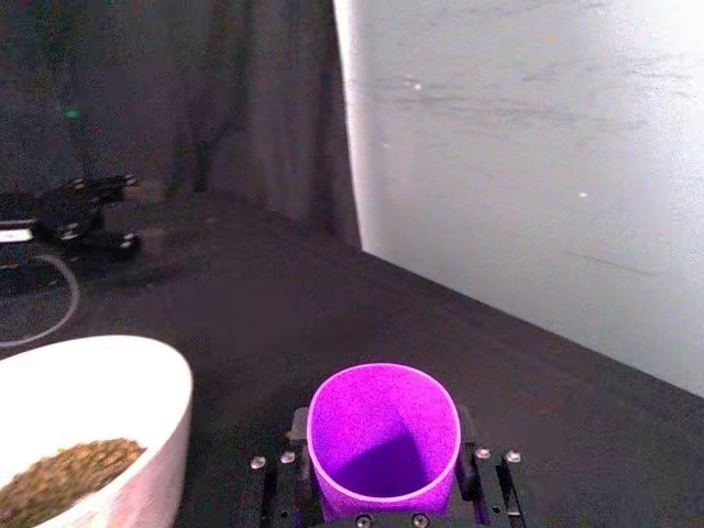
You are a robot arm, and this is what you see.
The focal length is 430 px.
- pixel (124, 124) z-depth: 0.762 metres.
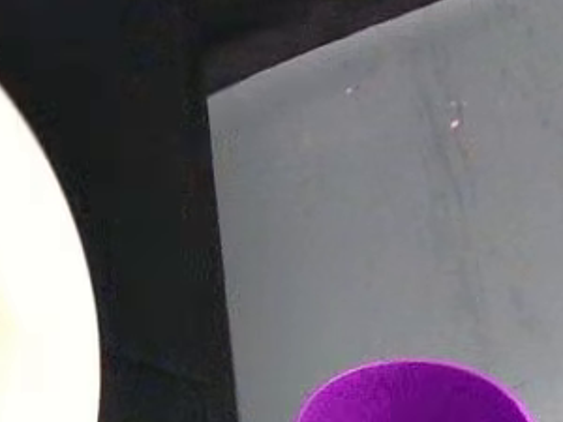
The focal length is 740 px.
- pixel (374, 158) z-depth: 0.857 metres.
